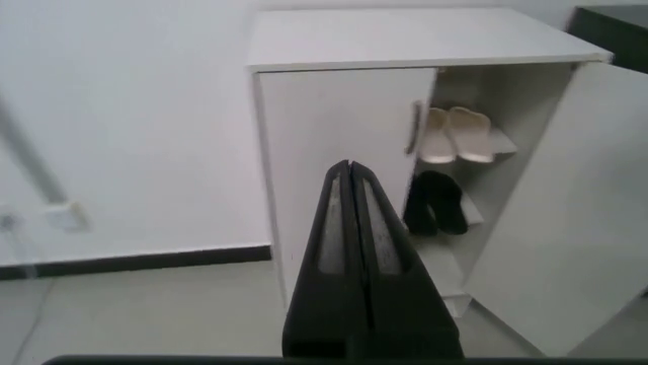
From where the camera sits, does pixel (205, 91) lie nearer than pixel (358, 74)? (yes/no)
No.

Tell me how far into the scene pixel (592, 252) sits, measured from the camera. Measure in inches.
22.1 in, roughly.

Find the distance between pixel (495, 219) and the camera. Measure in inches.
27.8 in from the camera.

Checking: how far is pixel (248, 229) from my camera right now? Measure in inches.
I'd say 38.1 in.

depth from camera for pixel (394, 129)
Measure in inches.
About 19.1 in from the camera.

What's the spatial distance between pixel (555, 141) and pixel (358, 74)? Measure in inches.
I get 14.1 in.

What's the camera's distance to pixel (555, 141)? Measure in inches.
About 21.1 in.

Estimate the real-world distance between pixel (394, 129) and pixel (495, 219). Measure in inches.
roughly 14.9 in

